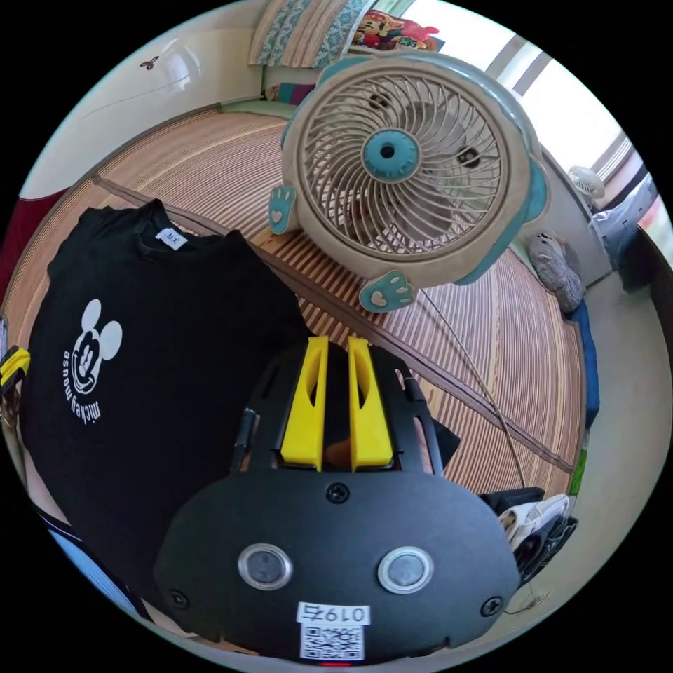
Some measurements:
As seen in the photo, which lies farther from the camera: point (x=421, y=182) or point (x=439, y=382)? point (x=439, y=382)
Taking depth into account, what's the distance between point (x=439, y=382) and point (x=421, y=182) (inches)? 12 inches
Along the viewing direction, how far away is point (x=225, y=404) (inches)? 8 inches
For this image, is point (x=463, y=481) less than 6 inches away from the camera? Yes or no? no
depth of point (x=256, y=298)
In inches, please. 10 inches
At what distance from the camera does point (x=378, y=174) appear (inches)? 7 inches
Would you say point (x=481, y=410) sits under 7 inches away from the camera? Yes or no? no
